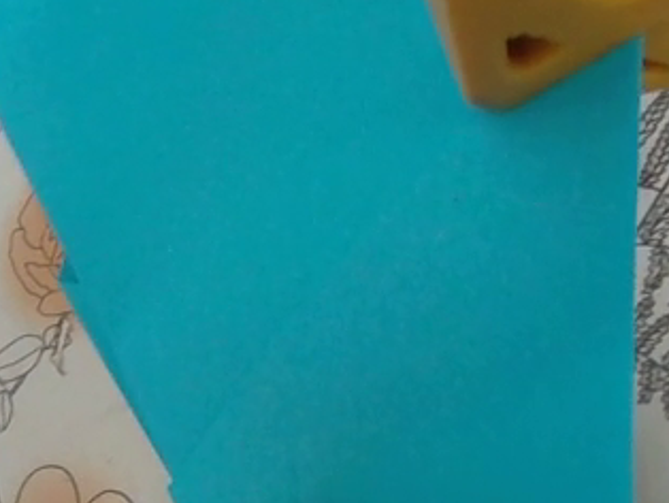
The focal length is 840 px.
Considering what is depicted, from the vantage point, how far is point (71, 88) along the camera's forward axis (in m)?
0.134

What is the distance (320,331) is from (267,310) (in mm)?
10

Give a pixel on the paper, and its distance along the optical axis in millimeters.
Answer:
(352,216), 94 millimeters

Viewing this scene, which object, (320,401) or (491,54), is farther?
(320,401)

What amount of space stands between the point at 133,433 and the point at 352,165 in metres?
0.059

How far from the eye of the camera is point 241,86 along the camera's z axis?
0.358 feet

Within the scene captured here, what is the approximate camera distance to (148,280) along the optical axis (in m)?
0.124

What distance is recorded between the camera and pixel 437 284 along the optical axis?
0.276ft

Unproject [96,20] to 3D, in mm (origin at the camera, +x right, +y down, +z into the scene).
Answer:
(-36, -35, 129)

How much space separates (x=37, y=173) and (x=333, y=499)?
78 mm

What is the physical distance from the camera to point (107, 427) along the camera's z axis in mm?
129

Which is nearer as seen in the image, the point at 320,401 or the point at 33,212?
the point at 320,401

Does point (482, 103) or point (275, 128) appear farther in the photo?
point (275, 128)

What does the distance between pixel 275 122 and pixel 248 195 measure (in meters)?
0.010

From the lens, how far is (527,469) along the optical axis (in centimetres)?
7.8

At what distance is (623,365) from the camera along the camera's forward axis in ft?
0.234

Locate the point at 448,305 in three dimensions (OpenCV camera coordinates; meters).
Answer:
(0.011, 0.005, 0.083)

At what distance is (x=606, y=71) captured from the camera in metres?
0.068
